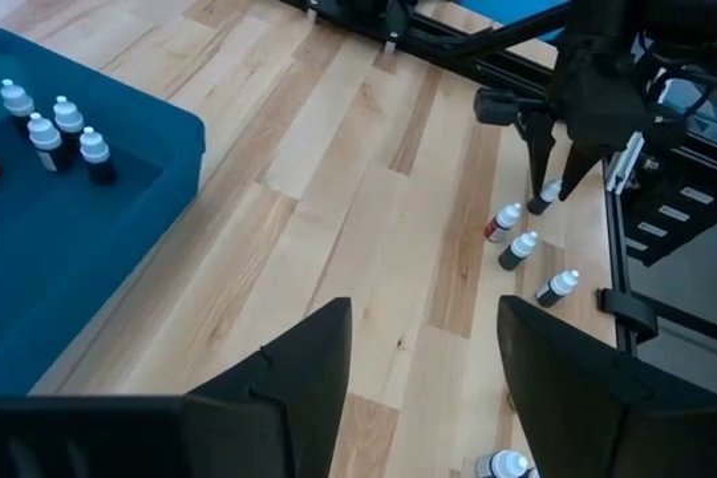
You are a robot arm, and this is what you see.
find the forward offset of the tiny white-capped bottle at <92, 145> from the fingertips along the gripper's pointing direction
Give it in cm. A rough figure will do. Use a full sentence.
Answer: The fingertips would draw level with the tiny white-capped bottle at <92, 145> after a forward move of 22 cm.
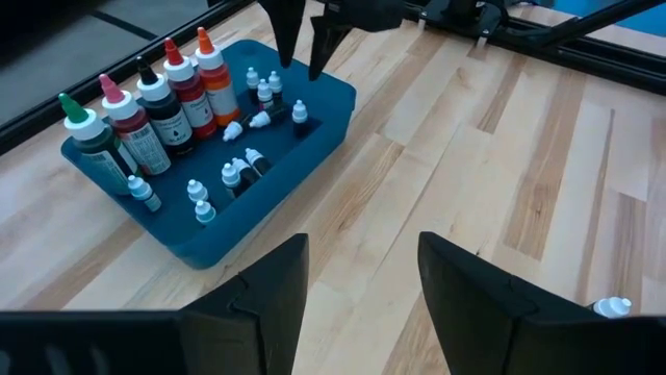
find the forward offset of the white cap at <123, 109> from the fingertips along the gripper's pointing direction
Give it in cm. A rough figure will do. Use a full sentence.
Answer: The fingertips would draw level with the white cap at <123, 109> after a forward move of 22 cm.
